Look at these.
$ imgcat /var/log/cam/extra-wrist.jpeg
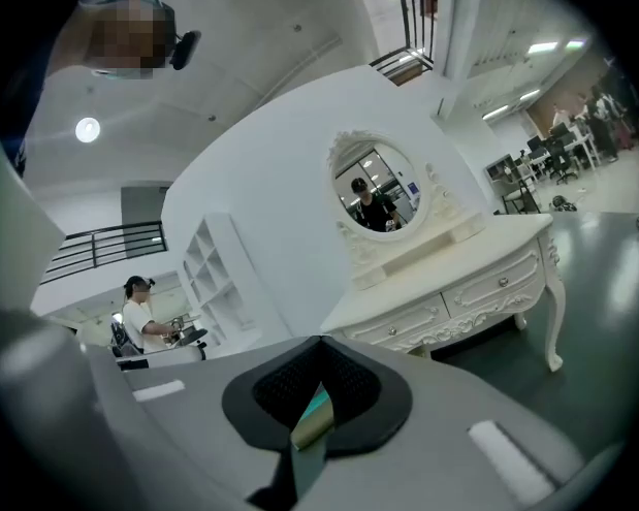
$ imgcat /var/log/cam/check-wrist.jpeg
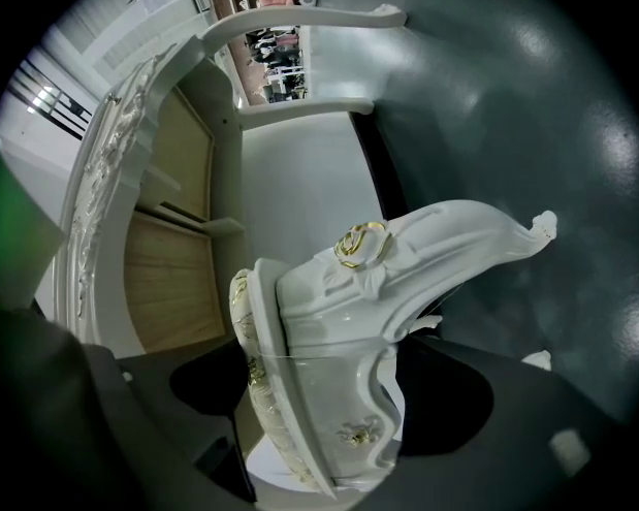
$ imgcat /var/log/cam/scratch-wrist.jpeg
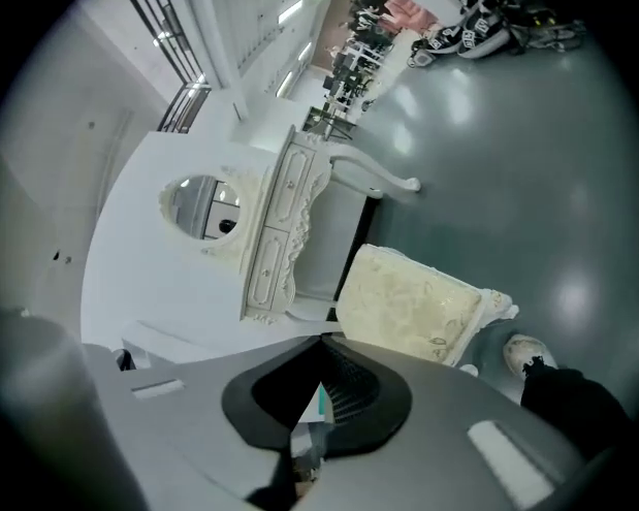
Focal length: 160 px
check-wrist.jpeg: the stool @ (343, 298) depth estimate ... 7.5 centimetres
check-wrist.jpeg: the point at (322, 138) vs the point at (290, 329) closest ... The point at (290, 329)
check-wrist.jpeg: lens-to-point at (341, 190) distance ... 46.8 centimetres
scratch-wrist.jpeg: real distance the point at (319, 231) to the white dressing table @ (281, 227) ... 46.0 centimetres
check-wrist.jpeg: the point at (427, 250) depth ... 6.9 centimetres
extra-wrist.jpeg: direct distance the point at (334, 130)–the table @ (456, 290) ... 104.9 centimetres
